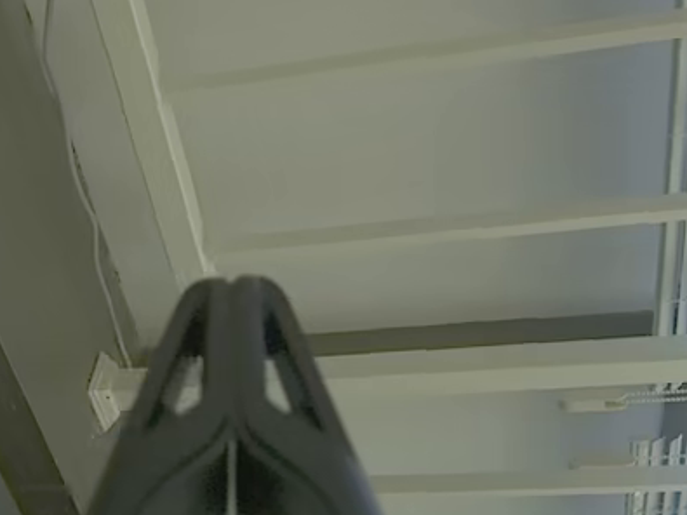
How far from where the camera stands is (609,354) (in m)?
1.017

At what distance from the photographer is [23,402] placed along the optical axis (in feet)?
2.816

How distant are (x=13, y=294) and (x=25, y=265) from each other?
0.166 ft

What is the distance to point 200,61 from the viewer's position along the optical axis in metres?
1.057

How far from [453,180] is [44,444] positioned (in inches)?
24.42

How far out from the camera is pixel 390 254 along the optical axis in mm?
1209

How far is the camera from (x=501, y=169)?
1.153 meters

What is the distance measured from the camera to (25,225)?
35.06 inches

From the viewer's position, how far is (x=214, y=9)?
1018 millimetres

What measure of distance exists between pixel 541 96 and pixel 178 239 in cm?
49.0

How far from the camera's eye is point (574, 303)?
1262 millimetres

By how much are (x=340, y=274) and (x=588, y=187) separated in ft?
1.127

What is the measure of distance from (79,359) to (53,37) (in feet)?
1.285

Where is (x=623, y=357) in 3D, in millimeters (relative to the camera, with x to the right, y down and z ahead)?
(307, 112, 1012)

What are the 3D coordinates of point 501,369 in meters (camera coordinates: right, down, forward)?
(0.176, 0.128, 1.015)

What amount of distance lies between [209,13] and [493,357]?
1.743 ft

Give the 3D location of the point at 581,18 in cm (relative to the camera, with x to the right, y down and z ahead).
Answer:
(26.8, -27.4, 102.9)

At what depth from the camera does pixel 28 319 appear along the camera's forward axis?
2.849 feet
